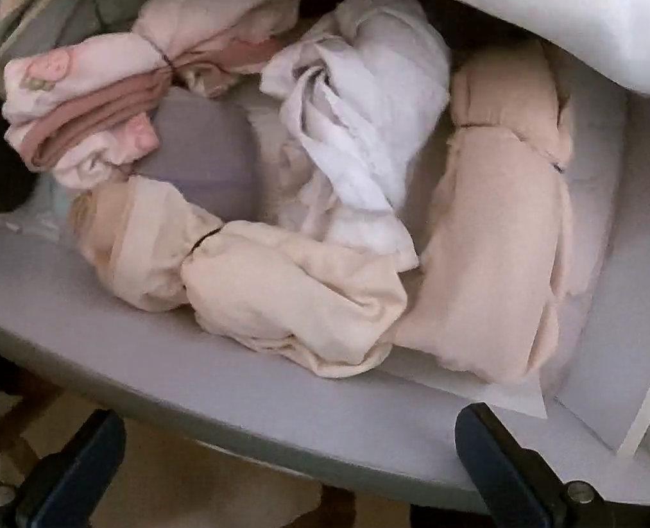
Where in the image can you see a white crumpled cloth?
(356, 133)

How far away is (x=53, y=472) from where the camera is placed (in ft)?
0.213

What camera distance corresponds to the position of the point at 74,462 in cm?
7.1

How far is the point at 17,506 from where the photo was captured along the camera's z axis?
5.1 cm

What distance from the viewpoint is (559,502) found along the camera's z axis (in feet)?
0.205

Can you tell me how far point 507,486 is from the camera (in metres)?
0.076

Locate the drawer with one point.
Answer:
(176, 357)

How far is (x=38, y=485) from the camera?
59 millimetres
